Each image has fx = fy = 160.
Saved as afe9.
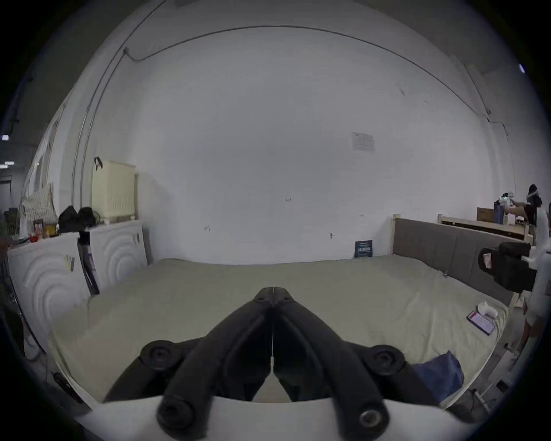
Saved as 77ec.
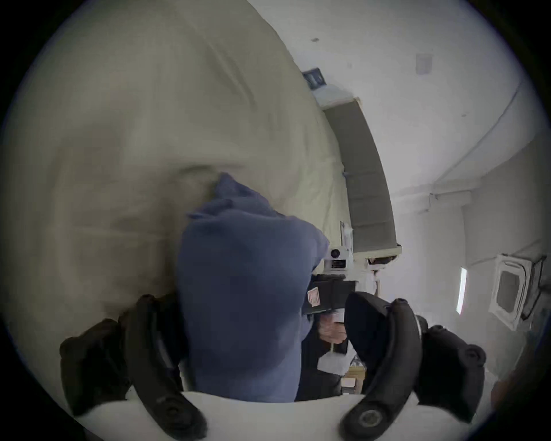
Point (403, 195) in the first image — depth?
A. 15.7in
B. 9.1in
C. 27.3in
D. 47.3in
D
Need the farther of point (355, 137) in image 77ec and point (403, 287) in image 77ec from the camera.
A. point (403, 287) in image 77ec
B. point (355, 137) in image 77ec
A
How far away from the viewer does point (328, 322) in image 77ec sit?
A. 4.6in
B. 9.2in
B
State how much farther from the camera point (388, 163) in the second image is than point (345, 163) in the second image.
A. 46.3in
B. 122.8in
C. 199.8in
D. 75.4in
A
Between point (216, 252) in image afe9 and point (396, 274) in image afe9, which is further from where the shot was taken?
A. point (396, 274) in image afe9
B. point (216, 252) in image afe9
B
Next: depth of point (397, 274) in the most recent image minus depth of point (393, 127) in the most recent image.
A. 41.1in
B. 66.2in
B
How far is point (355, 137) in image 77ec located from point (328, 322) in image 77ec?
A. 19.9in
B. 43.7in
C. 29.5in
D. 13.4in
B
